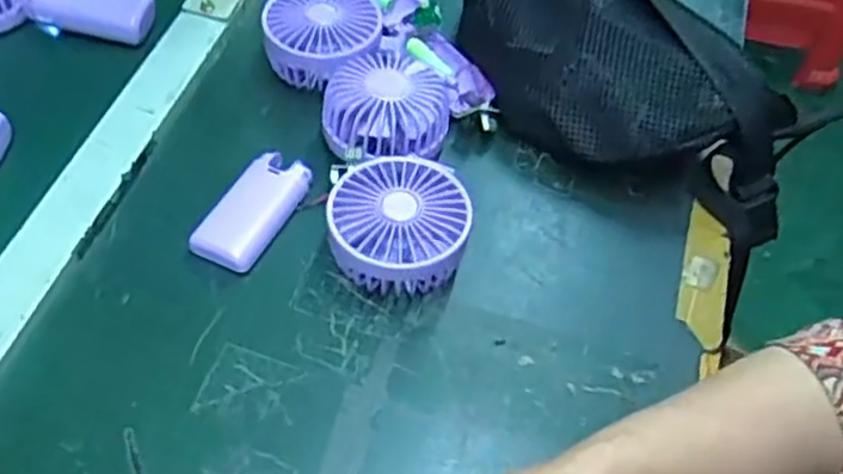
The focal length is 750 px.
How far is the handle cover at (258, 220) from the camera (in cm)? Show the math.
Endpoints: (299, 161), (218, 266)
Actual span: about 8.5 cm
Apparent span = sqrt((299 - 218)^2 + (266 - 161)^2) = 133 px
Distance from the camera = focal length * actual span / apparent span = 750 * 8.5 / 133 = 47.9 cm
